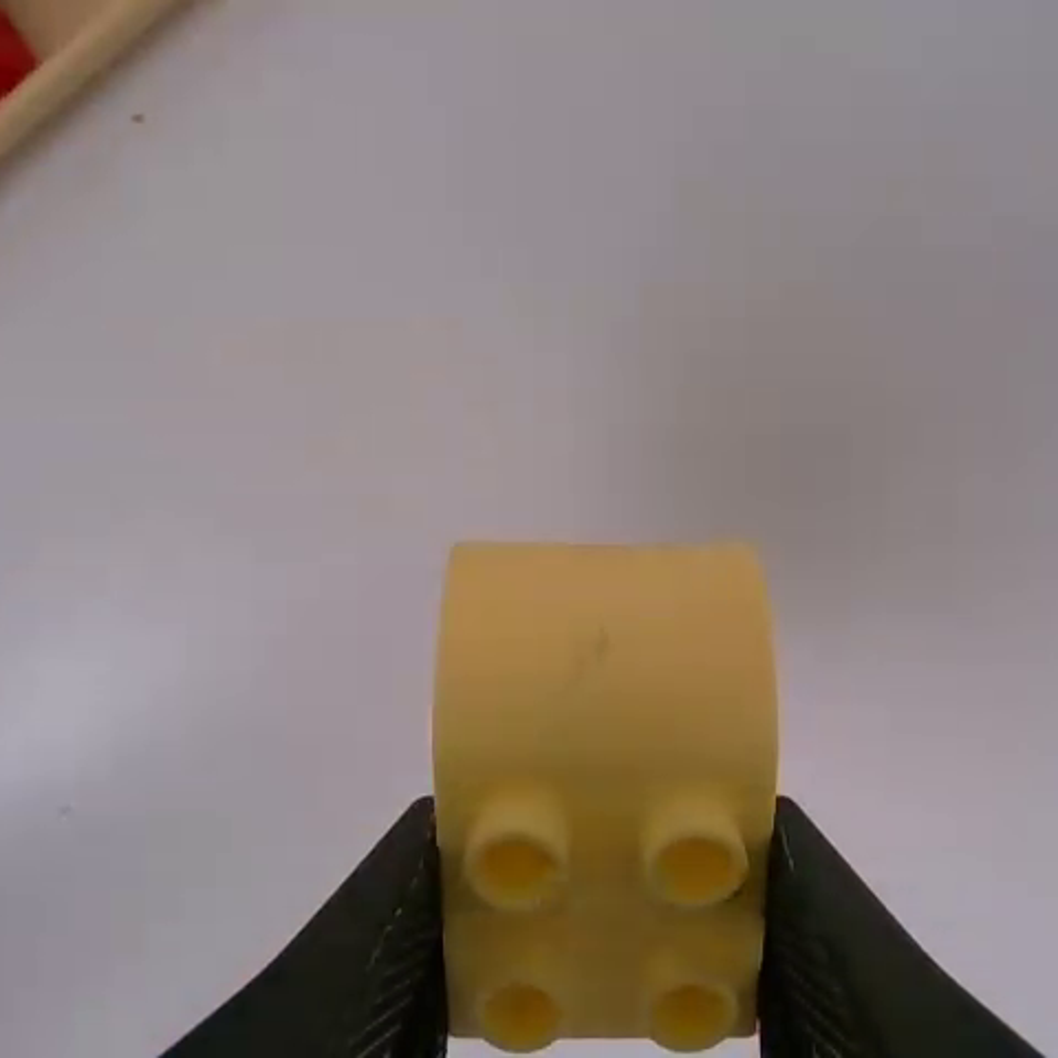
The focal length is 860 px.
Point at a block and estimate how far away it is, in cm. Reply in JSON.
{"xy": [605, 717], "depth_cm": 8.1}
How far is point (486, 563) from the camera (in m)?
0.090
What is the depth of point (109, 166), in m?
0.173
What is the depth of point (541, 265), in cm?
16.7
